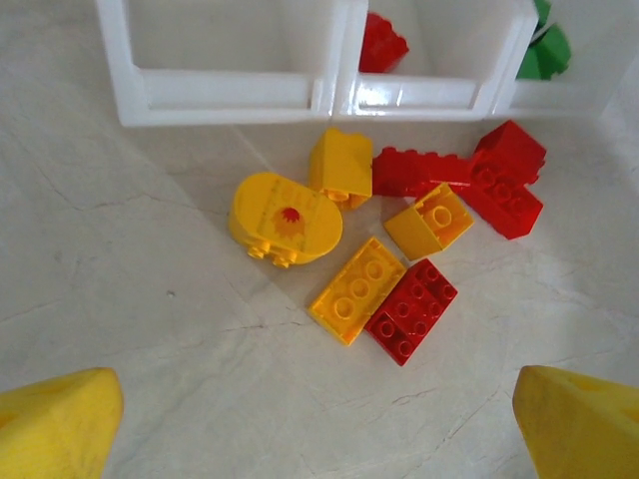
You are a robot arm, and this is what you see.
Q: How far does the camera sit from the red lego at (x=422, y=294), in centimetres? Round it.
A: 24 cm.
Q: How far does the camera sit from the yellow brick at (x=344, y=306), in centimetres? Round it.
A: 24 cm.
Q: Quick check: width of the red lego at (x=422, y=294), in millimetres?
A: 33 mm.
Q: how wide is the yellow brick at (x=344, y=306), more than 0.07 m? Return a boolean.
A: False
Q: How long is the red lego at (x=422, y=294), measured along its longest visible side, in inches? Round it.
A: 2 in.
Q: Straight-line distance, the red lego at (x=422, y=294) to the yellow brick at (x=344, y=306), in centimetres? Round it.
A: 5 cm.
